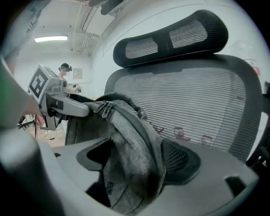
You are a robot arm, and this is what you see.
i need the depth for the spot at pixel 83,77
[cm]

roughly 237.2 centimetres

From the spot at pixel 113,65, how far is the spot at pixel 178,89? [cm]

roughly 145.5 centimetres

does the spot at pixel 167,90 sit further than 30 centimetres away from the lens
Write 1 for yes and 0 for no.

0

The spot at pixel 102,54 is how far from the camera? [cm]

roughly 146.3 centimetres

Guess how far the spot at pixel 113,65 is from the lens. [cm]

roughly 117.8 centimetres

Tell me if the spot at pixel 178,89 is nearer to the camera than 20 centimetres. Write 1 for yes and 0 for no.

1

